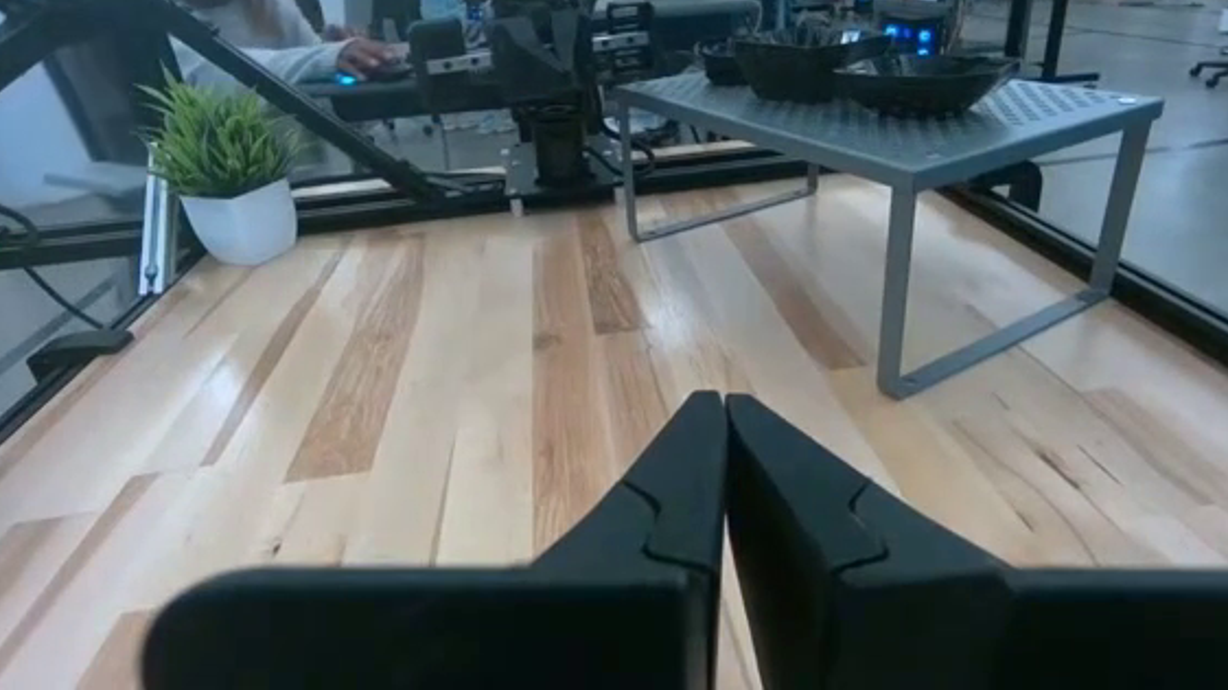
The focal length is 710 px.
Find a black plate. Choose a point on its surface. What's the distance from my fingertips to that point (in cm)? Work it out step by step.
Where the fingertips would meet: pixel (724, 415), depth ≈ 10.9 cm
Black plate: pixel (909, 86), depth ≈ 39.8 cm
Ahead = object depth − fingertip depth = 39.8 − 10.9 = 28.9 cm
Right of the fingertips ≈ 13.3 cm
Down from the fingertips ≈ -13.7 cm
Distance = √(ahead² + right² + down²) = √(28.9² + 13.3² + (-13.7)²) = 34.6 cm
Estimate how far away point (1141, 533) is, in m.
0.30
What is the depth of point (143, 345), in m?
0.52
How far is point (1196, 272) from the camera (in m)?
2.32
